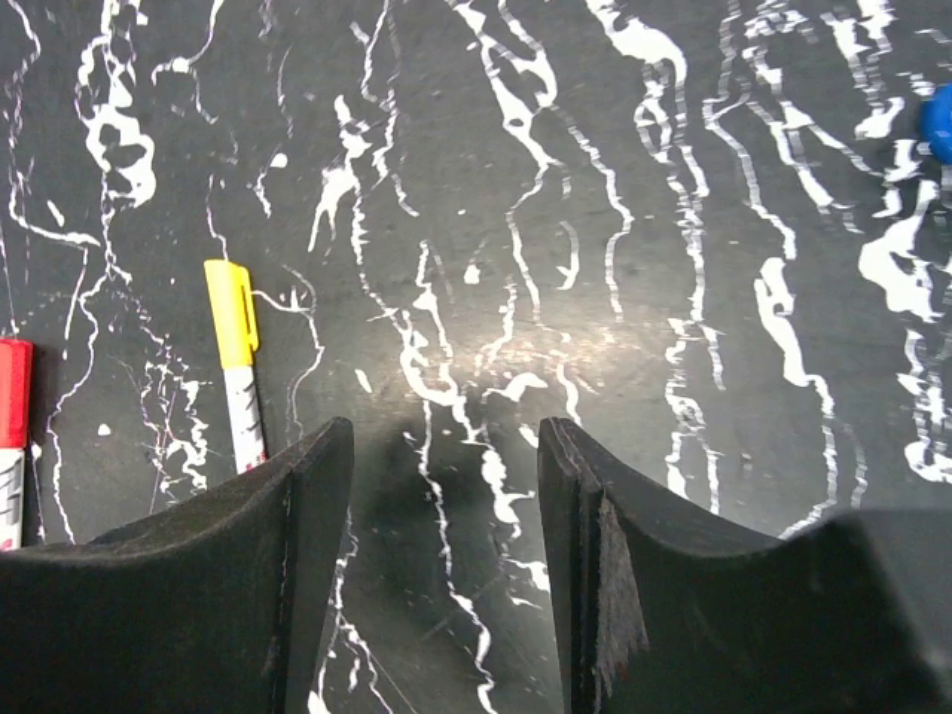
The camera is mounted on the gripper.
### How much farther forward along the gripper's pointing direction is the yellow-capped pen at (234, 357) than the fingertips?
Approximately 60mm

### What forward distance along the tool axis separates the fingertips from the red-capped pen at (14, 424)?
Approximately 39mm

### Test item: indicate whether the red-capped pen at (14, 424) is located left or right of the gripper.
Left

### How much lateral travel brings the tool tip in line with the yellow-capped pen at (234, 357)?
Left by 82mm

